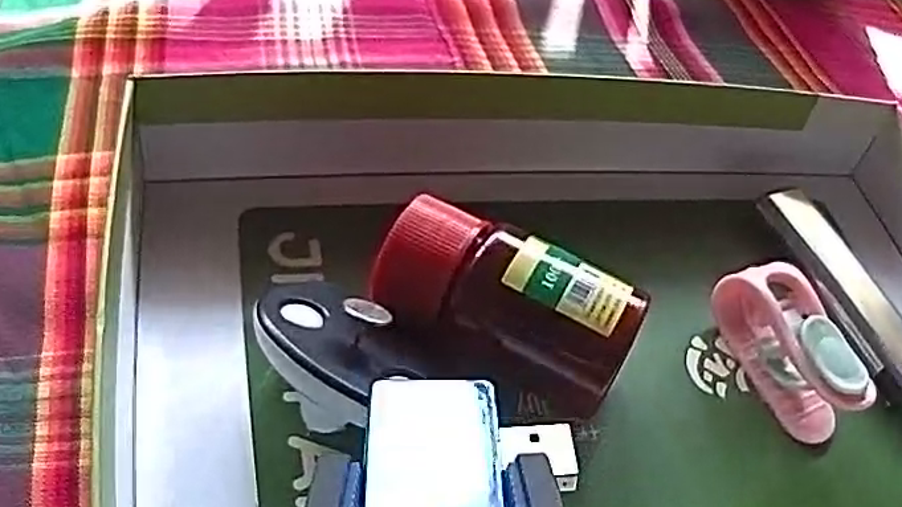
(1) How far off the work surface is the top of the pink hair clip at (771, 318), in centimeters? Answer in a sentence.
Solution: The top of the pink hair clip at (771, 318) is 2.5 centimeters above the work surface.
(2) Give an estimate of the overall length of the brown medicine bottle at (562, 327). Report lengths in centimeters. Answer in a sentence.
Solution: Along its longest axis, the brown medicine bottle at (562, 327) measures 5.7 centimeters.
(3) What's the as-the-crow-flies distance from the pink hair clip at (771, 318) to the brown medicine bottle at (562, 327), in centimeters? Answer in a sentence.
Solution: The vector from the pink hair clip at (771, 318) to the brown medicine bottle at (562, 327) has a length of 6.2 centimeters.
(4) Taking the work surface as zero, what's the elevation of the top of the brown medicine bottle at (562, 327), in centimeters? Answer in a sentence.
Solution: The top of the brown medicine bottle at (562, 327) is 3.4 centimeters above the work surface.
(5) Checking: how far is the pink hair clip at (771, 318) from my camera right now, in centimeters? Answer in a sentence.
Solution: From the viewpoint of this photo, the pink hair clip at (771, 318) is 18.9 centimeters away.
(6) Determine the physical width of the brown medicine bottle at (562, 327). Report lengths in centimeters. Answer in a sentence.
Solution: The brown medicine bottle at (562, 327) has a width of 2.7 centimeters.
